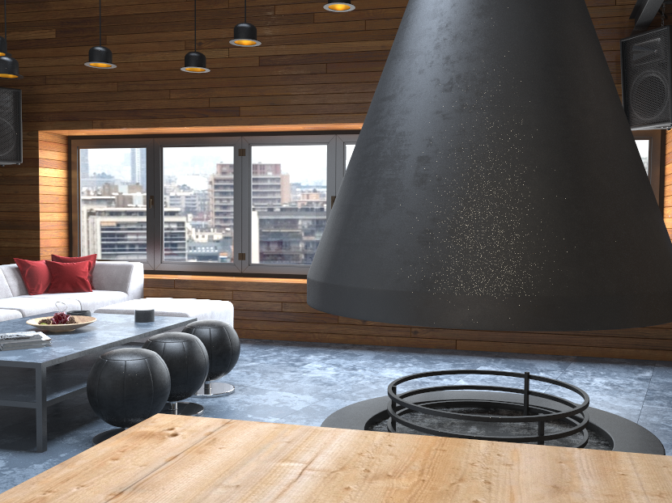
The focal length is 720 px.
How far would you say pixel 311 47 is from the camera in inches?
251

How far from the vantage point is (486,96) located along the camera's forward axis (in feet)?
6.36

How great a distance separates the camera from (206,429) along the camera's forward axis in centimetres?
137

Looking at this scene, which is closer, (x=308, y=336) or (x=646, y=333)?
(x=646, y=333)

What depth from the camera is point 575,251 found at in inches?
71.2

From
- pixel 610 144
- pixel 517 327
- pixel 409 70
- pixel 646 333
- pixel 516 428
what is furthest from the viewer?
pixel 646 333

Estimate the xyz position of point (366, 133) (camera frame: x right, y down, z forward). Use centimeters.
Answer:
(9, -36, 220)

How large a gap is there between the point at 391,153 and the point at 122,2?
18.6ft

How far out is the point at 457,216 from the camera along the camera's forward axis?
186 centimetres

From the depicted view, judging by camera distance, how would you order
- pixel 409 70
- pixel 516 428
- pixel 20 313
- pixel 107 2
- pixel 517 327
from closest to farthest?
pixel 517 327 < pixel 409 70 < pixel 516 428 < pixel 20 313 < pixel 107 2

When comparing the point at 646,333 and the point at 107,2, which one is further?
the point at 107,2

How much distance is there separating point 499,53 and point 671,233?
4.34 metres

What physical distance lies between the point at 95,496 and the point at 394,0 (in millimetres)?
5763

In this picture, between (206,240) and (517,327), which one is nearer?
(517,327)

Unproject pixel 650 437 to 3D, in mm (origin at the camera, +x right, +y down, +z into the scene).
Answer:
(1023, 607, 2301)

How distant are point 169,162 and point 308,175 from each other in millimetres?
1477

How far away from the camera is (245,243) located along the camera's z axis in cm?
712

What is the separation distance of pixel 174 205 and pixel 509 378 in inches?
154

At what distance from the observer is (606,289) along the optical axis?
1796 mm

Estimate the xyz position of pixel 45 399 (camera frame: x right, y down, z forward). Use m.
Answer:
(-1.38, 0.70, 3.46)

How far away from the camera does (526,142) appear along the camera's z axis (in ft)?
6.19

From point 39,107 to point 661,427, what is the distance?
6.21 metres

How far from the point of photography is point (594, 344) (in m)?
5.83
